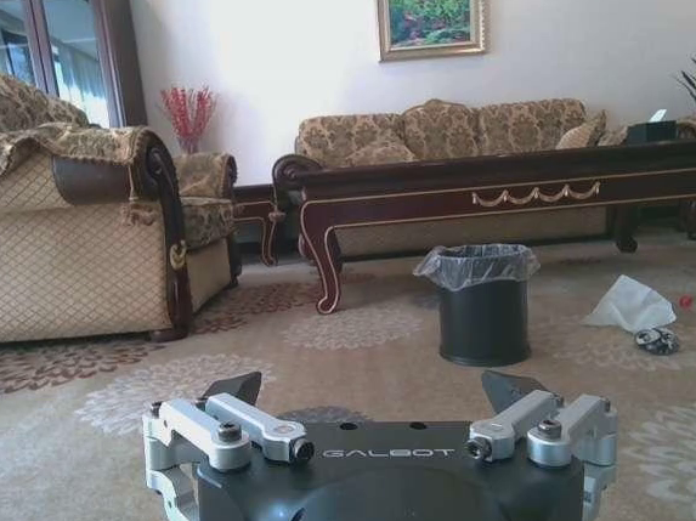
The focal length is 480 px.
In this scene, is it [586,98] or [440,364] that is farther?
[586,98]

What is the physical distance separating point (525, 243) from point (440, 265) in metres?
1.92

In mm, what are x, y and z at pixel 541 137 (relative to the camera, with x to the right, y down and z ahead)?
(1350, -857, 3356)

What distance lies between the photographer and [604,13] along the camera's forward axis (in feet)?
11.79

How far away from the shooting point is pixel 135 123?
327.3cm

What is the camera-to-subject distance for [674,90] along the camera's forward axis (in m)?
3.67

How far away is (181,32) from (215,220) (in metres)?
2.39

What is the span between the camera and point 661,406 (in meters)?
0.86

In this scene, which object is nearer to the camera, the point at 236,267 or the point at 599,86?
the point at 236,267

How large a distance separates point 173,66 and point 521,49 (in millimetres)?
2618

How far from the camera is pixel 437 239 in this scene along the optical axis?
277.8 centimetres

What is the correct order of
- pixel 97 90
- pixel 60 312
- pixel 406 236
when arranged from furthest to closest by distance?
pixel 97 90
pixel 406 236
pixel 60 312

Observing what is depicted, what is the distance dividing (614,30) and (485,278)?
351.2cm

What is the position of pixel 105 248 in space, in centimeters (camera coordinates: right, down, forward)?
(-74.8, -3.7, 147.1)

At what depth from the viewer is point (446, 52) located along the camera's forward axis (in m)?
3.61

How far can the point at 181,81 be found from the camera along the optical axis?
3.61 m

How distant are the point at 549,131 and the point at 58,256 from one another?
3108 millimetres

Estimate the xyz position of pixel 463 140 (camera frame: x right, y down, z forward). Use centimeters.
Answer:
(81.5, -84.9, 340.3)

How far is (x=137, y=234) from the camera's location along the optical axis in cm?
147.0

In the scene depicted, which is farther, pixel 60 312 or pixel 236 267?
pixel 236 267

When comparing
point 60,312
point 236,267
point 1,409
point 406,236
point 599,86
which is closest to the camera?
point 1,409

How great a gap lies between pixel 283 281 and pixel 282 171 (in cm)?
70.4

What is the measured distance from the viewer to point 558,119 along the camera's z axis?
11.051 ft
